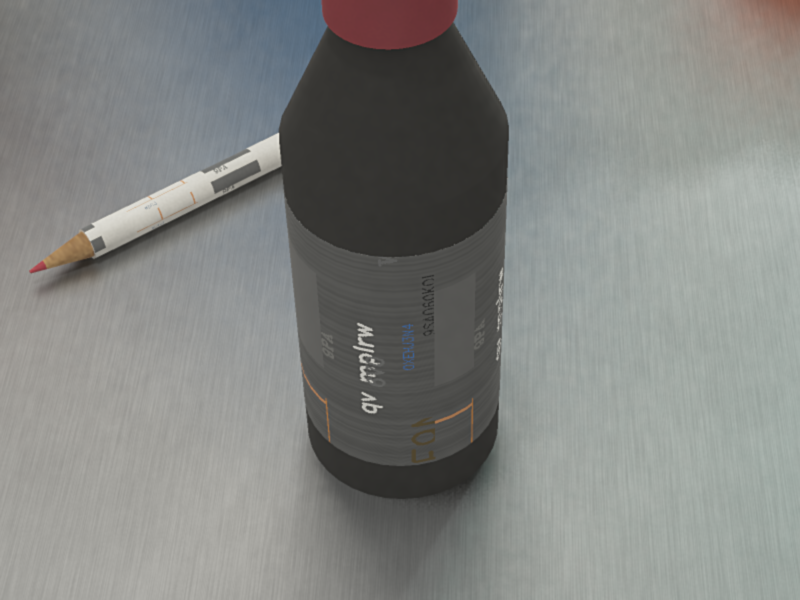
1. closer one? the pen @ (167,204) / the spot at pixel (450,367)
The spot at pixel (450,367)
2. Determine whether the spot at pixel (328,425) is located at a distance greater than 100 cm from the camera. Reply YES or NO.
NO
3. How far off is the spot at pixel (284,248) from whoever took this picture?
Around 51 cm
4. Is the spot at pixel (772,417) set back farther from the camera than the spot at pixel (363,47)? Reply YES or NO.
YES
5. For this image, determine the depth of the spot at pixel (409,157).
Around 36 cm
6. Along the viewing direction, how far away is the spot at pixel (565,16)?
Around 59 cm
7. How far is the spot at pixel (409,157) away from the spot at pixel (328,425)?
Around 10 cm
